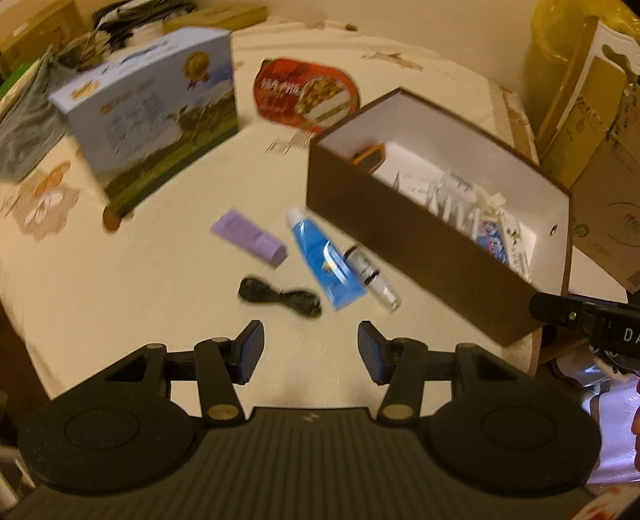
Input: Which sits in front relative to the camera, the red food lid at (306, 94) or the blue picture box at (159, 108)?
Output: blue picture box
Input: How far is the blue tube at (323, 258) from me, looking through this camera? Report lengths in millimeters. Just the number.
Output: 361
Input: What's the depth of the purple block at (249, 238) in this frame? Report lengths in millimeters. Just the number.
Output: 359
